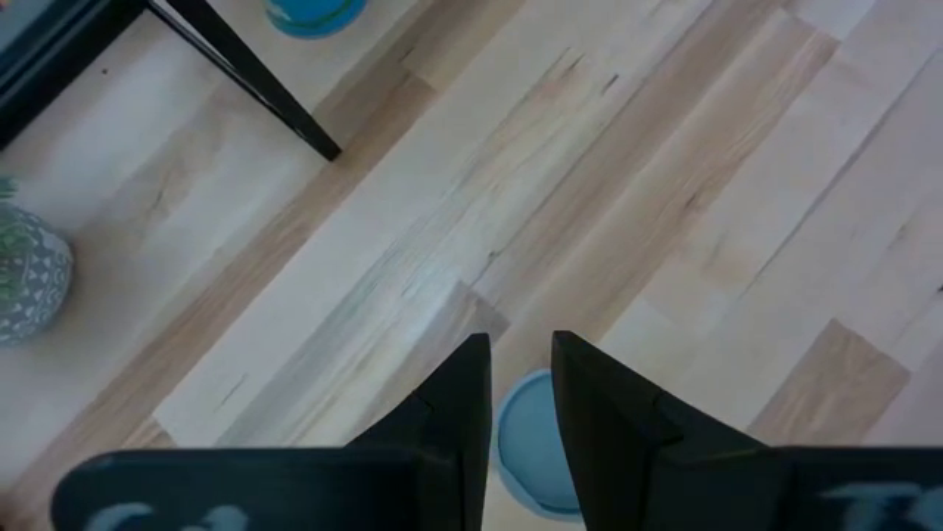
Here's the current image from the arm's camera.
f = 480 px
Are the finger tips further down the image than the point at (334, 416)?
No.
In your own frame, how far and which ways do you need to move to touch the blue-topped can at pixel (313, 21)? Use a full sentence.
Reaching the blue-topped can at pixel (313, 21) means the fingers travel 10.2 centimetres to the left, 9.6 centimetres up and 20.1 centimetres forward.
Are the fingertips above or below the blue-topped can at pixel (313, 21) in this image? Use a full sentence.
The fingertips appear below the blue-topped can at pixel (313, 21) in the image.
